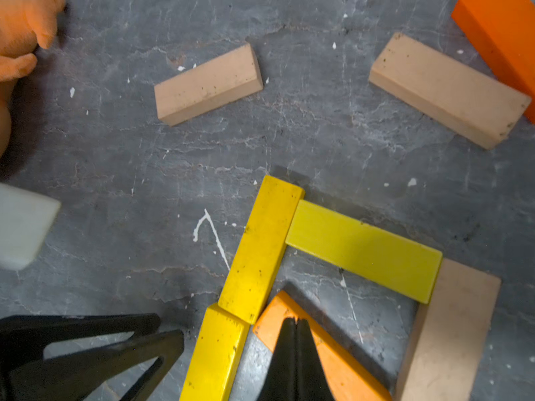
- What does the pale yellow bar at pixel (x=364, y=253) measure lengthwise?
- I make the pale yellow bar at pixel (x=364, y=253) about 89 millimetres.
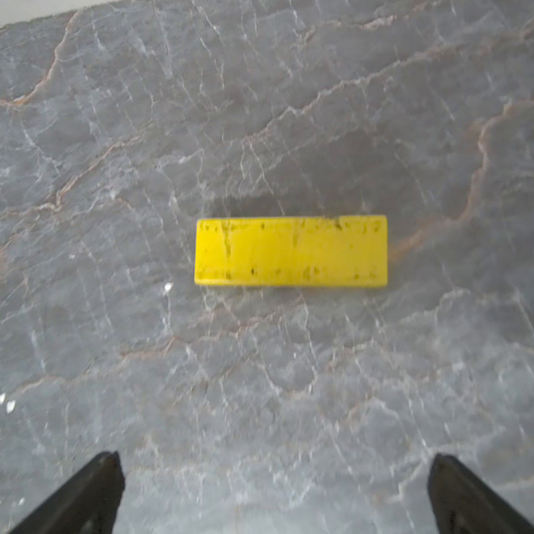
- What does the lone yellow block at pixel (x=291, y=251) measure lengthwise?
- I make the lone yellow block at pixel (x=291, y=251) about 90 millimetres.
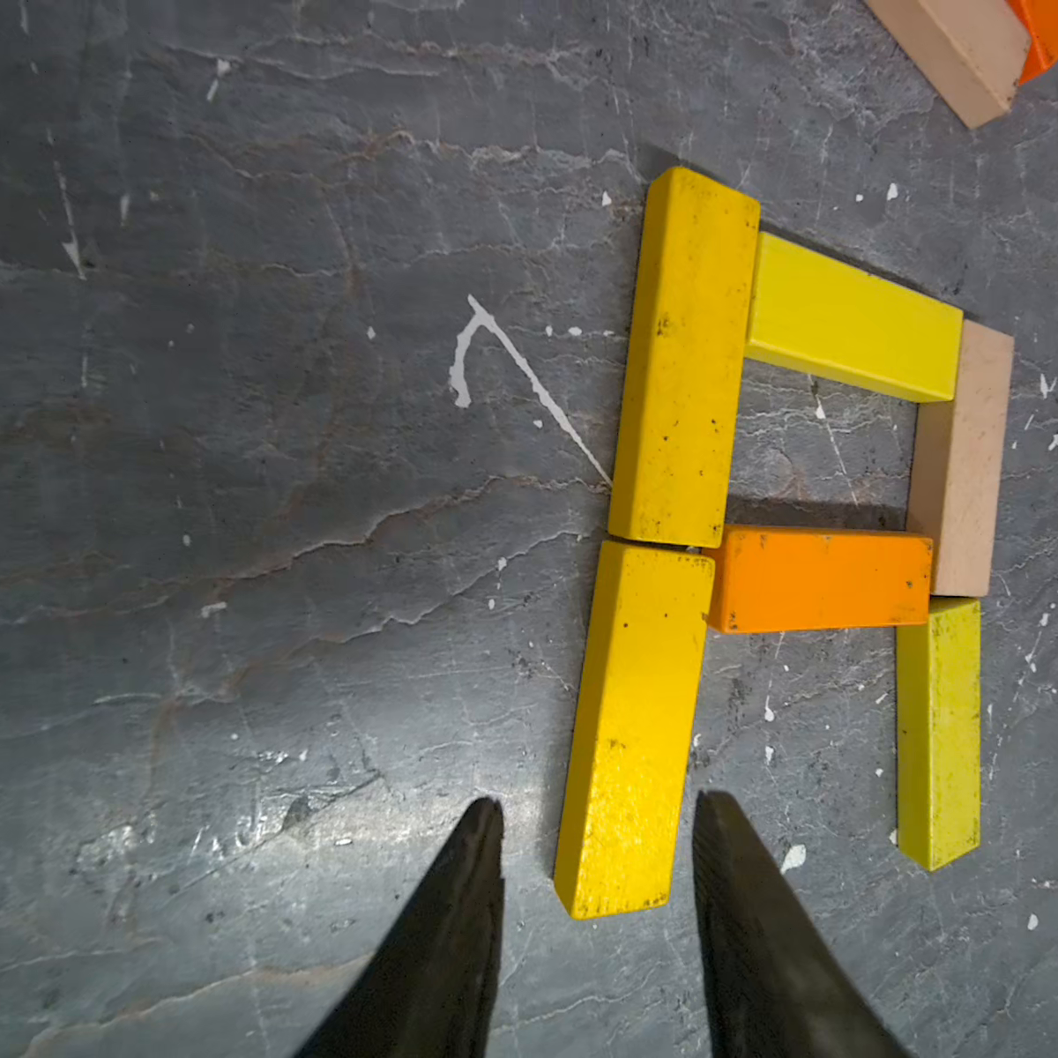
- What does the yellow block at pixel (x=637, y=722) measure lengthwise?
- I make the yellow block at pixel (x=637, y=722) about 91 millimetres.
